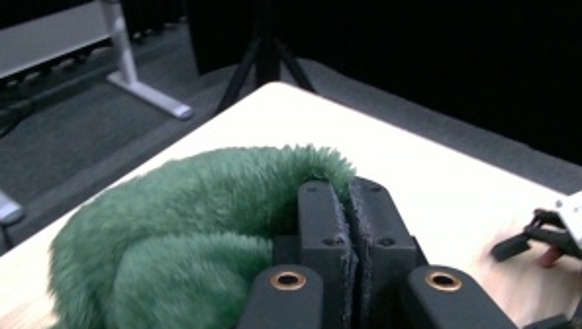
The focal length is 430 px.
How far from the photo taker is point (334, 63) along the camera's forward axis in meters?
1.75

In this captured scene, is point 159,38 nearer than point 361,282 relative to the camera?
No

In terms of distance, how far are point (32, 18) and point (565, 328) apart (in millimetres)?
1981

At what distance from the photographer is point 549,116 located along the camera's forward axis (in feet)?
4.27

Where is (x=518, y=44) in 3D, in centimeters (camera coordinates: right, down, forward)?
(67.1, -35.5, 125.2)

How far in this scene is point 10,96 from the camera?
1.91 meters

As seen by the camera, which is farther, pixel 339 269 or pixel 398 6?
pixel 398 6

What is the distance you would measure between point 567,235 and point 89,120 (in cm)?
180.5

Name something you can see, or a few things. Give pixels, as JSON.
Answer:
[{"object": "toy", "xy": [179, 235]}]

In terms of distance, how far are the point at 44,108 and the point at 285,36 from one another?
108.0 centimetres

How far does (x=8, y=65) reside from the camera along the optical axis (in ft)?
5.21

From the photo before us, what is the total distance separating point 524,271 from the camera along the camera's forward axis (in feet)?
1.52

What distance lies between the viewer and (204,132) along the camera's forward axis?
2.098ft

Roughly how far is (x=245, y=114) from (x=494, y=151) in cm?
129.3

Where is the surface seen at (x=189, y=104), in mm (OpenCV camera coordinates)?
(-453, -264, 1927)

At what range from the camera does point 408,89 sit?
5.194ft

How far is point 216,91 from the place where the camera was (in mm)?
2019

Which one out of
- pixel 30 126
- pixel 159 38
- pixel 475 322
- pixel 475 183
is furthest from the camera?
pixel 159 38
